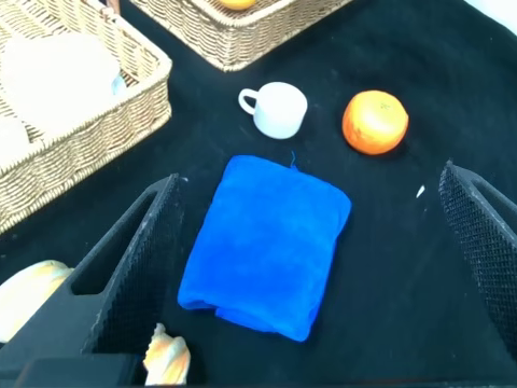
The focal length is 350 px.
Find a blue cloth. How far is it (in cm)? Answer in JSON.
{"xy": [257, 269], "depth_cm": 27.4}
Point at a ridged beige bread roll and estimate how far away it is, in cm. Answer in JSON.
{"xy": [13, 303], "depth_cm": 23.1}
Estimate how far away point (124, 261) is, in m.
0.081
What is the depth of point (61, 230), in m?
0.292
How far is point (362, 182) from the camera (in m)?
0.392
